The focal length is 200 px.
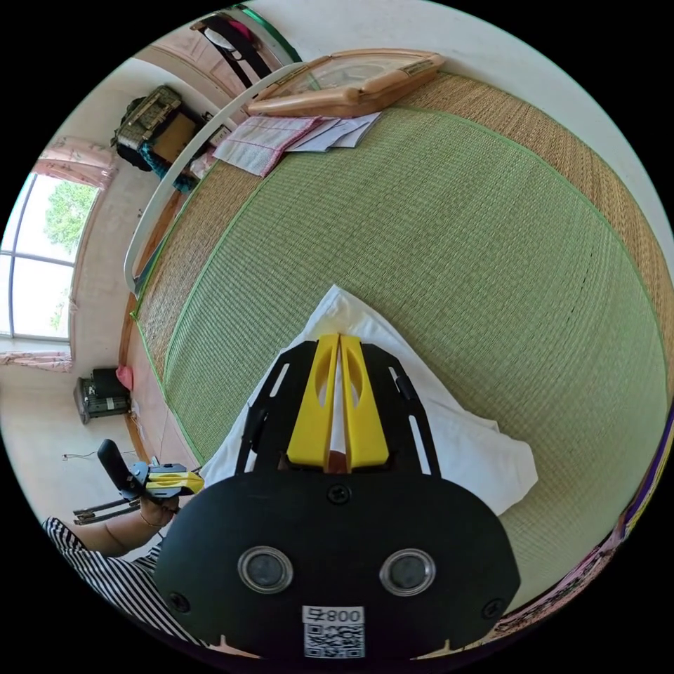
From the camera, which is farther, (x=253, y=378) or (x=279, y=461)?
(x=253, y=378)

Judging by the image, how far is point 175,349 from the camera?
291 mm

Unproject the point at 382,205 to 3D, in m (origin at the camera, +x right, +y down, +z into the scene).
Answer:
(0.047, -0.150, 0.180)

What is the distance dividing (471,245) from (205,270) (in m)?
0.37

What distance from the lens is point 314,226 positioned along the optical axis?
0.21 m

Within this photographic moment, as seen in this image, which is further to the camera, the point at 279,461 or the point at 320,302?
the point at 320,302

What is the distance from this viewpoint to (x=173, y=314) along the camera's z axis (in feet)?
1.00

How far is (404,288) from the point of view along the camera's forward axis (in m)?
0.17

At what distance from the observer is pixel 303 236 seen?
21.0 centimetres

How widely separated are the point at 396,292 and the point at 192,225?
44.3 centimetres

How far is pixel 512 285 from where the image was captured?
0.14 metres

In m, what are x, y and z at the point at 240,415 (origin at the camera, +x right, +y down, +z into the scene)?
(-0.124, 0.088, 0.222)

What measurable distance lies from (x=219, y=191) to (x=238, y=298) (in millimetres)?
276

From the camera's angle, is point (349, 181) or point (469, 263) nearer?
point (469, 263)

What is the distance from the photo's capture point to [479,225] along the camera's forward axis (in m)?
0.14

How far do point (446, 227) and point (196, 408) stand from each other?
0.41m

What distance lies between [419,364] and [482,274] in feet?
0.34

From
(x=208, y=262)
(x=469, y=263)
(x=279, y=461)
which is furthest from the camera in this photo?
(x=208, y=262)

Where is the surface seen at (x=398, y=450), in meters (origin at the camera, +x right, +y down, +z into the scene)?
(0.021, 0.037, 0.061)

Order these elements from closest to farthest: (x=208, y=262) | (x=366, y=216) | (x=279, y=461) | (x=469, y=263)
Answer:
(x=279, y=461)
(x=469, y=263)
(x=366, y=216)
(x=208, y=262)

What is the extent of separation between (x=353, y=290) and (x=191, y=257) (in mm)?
340

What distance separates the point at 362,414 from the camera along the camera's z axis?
0.243ft

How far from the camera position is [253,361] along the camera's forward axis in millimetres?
222
